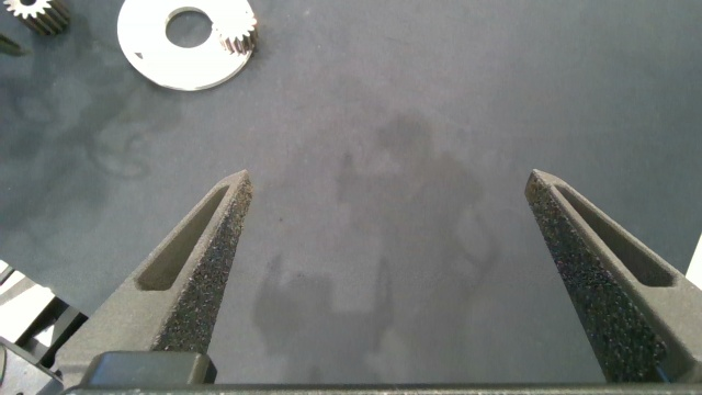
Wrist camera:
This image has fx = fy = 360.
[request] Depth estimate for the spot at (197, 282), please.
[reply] 8.4 cm
